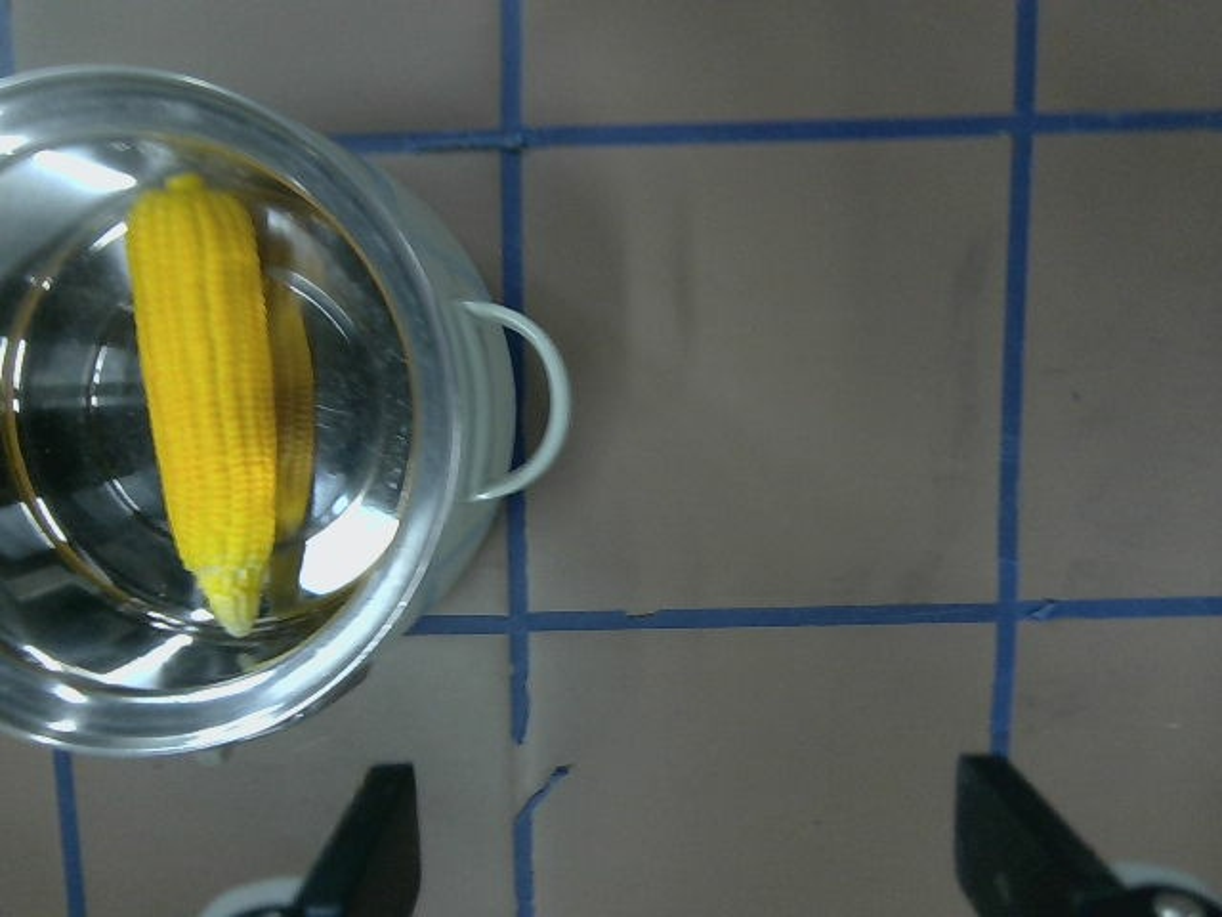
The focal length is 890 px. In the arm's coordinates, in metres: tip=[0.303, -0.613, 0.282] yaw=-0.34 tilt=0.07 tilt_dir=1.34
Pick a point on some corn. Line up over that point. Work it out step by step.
Corn: at (193, 253)
Going straight down, the gripper lands at: (649, 556)
Error right in the picture ≈ -0.174 m
Error up in the picture ≈ 0.136 m
Picture right, in the arm's axes = (cos(yaw), sin(yaw)) = (cos(-0.34), sin(-0.34)) = (0.943, -0.333)
Picture up, in the arm's axes = (-sin(yaw), cos(yaw)) = (0.333, 0.943)
Move = error right × picture right + error up × picture up = -0.174 × (0.943, -0.333) + 0.136 × (0.333, 0.943) = (-0.119, 0.186) m
New position = tip + move = (0.303, -0.613) + (-0.119, 0.186) = (0.184, -0.427) m
Distance to move = √((-0.119)² + 0.186²) = 0.221 m
Already lined up (within 0.02 m)? 0.221 ≥ 0.02, so no
